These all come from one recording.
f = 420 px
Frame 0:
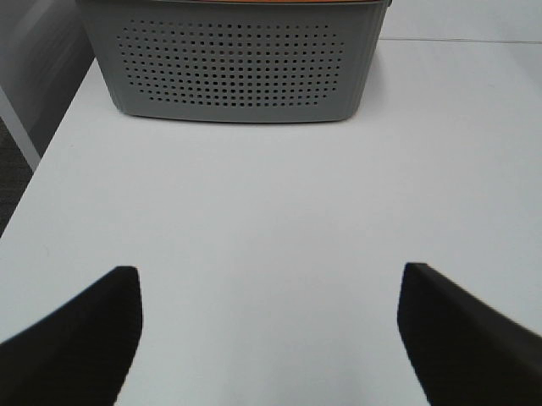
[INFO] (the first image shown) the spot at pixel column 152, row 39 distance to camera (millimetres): 451
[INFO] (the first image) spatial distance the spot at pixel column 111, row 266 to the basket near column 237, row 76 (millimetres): 247
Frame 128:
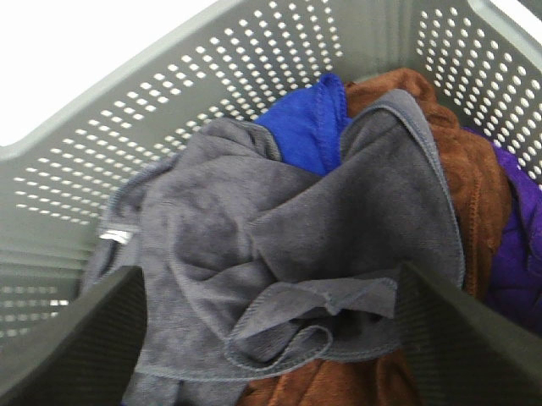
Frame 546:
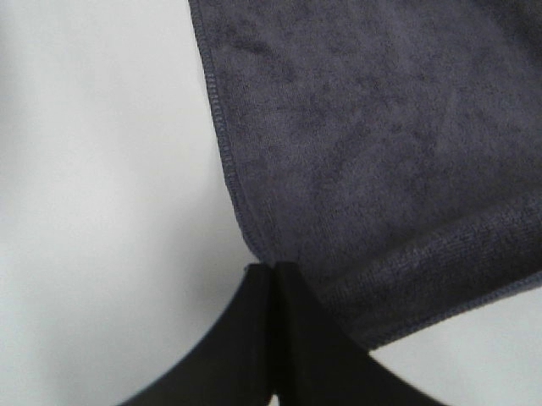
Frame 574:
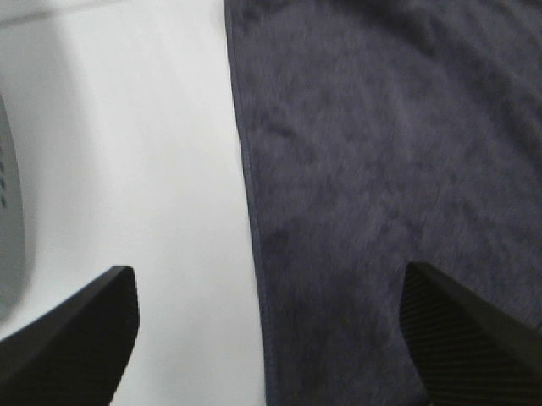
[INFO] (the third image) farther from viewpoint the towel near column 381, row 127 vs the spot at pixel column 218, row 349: towel near column 381, row 127
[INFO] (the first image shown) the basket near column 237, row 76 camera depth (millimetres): 483
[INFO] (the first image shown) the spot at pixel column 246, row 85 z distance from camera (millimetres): 493
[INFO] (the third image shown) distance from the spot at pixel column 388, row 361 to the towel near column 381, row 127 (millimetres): 119
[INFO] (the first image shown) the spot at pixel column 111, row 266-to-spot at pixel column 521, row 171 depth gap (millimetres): 102
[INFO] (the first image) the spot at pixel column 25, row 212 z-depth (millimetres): 443
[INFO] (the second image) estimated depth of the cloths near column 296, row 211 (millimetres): 245
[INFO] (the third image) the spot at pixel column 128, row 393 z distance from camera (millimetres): 169
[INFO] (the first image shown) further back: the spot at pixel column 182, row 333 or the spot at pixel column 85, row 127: spot at pixel column 85, row 127
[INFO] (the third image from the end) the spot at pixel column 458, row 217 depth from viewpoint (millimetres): 245
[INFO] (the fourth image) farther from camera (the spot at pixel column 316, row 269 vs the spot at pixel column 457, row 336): spot at pixel column 316, row 269
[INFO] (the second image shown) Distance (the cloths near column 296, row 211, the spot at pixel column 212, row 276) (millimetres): 73
